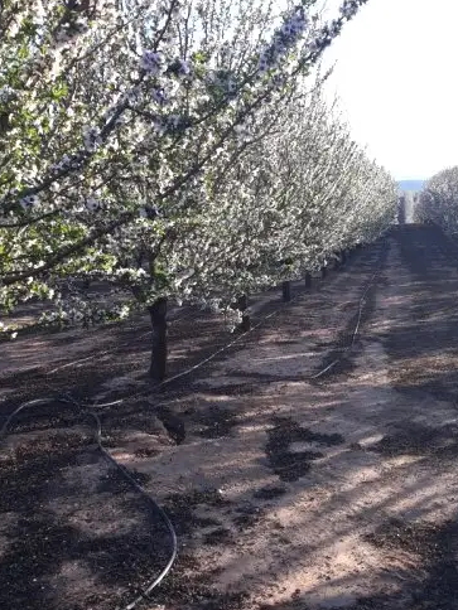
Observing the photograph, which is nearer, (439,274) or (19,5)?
(19,5)

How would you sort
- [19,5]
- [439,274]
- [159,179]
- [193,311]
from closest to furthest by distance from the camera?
[19,5] → [159,179] → [193,311] → [439,274]

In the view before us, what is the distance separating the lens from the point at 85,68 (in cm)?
910

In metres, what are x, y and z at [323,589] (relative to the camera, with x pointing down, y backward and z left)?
(3.26, -7.75, -1.09)

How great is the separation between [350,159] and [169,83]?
29747 millimetres

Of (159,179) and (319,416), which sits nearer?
(159,179)

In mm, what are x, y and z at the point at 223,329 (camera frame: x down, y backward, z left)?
(841, -23200, 162)

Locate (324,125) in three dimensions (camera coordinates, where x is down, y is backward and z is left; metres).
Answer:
(-7.70, -28.51, -4.11)

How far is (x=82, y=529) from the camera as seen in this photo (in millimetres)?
9183

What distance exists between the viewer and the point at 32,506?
988 cm

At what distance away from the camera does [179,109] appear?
7292 millimetres

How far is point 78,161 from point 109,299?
22830 mm

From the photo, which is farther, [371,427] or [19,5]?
[371,427]

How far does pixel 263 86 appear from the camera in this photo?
7.37 meters

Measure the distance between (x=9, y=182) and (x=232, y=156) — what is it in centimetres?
706

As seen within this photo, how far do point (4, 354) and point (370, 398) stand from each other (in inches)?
420

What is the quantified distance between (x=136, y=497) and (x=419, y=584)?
427 centimetres

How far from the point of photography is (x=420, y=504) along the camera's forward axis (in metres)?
9.94

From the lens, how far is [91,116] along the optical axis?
8.33m

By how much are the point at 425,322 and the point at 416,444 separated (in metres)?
14.0

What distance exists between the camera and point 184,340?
71.2 feet

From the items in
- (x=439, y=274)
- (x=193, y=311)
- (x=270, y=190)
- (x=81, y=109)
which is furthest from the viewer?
(x=439, y=274)

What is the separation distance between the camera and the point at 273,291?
3392 centimetres
